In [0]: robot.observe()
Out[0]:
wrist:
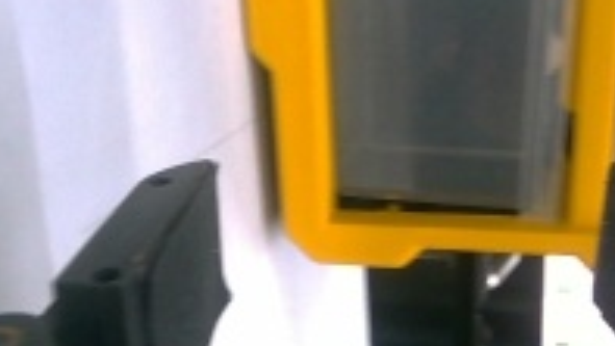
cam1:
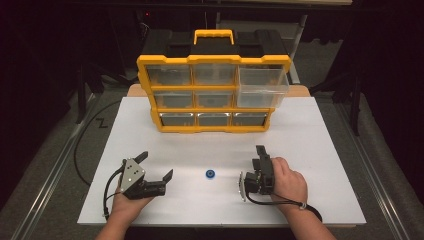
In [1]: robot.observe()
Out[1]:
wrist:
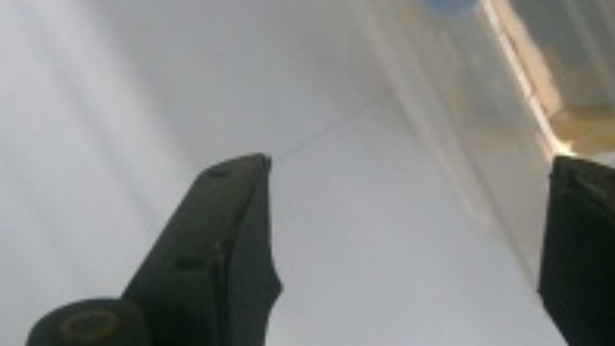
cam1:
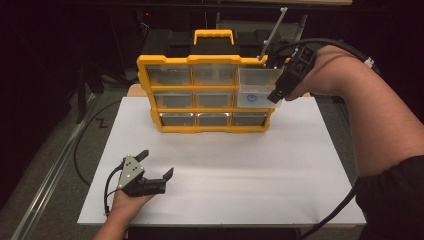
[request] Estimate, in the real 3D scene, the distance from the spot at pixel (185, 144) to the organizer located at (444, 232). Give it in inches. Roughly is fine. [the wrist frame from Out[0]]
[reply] 4
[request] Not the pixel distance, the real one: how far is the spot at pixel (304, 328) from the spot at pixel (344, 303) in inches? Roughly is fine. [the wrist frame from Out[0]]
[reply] 3
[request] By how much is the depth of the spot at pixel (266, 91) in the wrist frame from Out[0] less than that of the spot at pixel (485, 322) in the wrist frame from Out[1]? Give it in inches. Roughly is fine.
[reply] 7
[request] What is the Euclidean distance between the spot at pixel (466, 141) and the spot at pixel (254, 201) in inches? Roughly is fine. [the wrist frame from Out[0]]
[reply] 3
